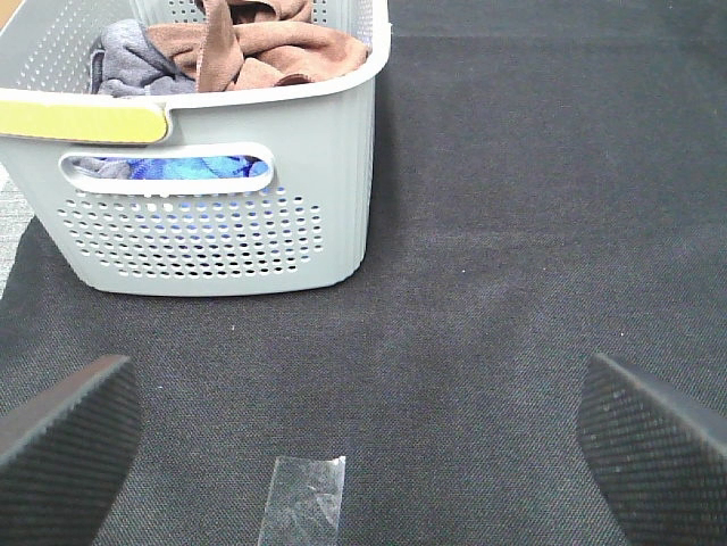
Operator: How far is the grey perforated laundry basket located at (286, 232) from where the fingertips are? [inches]
Robot: 10.7
